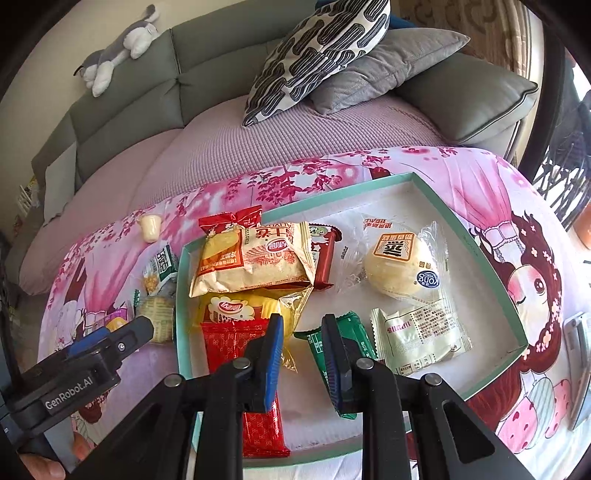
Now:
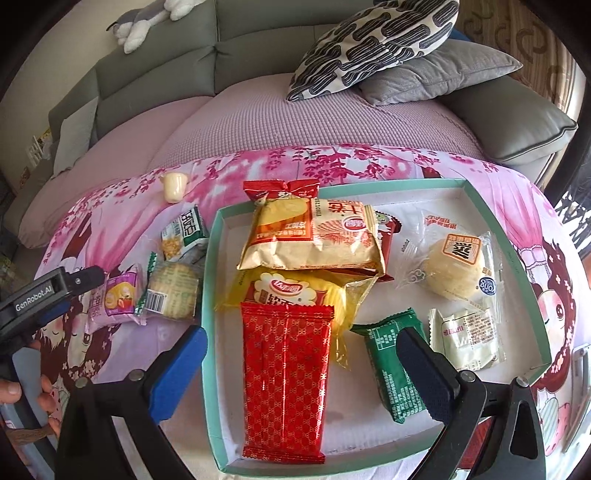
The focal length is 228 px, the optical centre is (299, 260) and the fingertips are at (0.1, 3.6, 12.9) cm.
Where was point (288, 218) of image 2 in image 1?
[223, 249]
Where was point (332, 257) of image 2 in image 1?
[264, 277]
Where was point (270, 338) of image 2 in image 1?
[223, 350]
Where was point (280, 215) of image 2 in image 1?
[217, 248]
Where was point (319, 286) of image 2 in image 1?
[258, 302]
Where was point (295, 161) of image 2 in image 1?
[250, 187]
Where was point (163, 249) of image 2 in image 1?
[145, 285]
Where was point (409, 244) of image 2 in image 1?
[349, 251]
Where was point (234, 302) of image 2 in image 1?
[198, 323]
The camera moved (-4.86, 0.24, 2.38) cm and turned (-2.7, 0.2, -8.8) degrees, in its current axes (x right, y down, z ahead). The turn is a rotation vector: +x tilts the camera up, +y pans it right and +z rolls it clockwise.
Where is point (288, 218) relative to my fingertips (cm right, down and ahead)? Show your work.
Same point in image 1: (223, 249)
Lens distortion: small
Without the rotation = (223, 249) rotated by (2.7, -0.2, 8.8) degrees = (225, 227)
Shift in x = 225 - 288 = -63 px
Pixels from centre = 225 - 299 = -74 px
Depth = (focal length * move right - pixels from centre * move ahead) / shift = (228 * (-4.86) - (-74) * 2.38) / (-63) = (-1108.08 - (-176.12)) / (-63) = -931.96 / (-63) = 14.8 cm
Right of the camera = (x - centre x) * depth / focal length = (288 - 299) * 14.8 / 228 = -0.7 cm
Down from the camera = (y - centre y) * depth / focal length = (218 - 260) * 14.8 / 228 = -2.7 cm
From the fingertips = (right, down, depth) - fingertips = (-0.7, -2.7, 14.8) - (0.1, 3.6, 12.9) = (-0.8, -6.3, 1.9) cm
Would closing now pinch that exact spot? no
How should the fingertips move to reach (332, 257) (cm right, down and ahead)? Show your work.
Same point in image 1: (264, 277)
Lens distortion: small
Without the rotation = (264, 277) rotated by (2.7, -0.2, 8.8) degrees = (262, 261)
Shift in x = 262 - 332 = -70 px
Pixels from centre = 262 - 299 = -37 px
Depth = (focal length * move right - pixels from centre * move ahead) / shift = (228 * (-4.86) - (-37) * 2.38) / (-70) = (-1108.08 - (-88.06)) / (-70) = -1020.02 / (-70) = 14.6 cm
Right of the camera = (x - centre x) * depth / focal length = (332 - 299) * 14.6 / 228 = 2.1 cm
Down from the camera = (y - centre y) * depth / focal length = (257 - 260) * 14.6 / 228 = -0.2 cm
From the fingertips = (right, down, depth) - fingertips = (2.1, -0.2, 14.6) - (0.1, 3.6, 12.9) = (2.0, -3.8, 1.7) cm
Would closing now pinch that exact spot? no
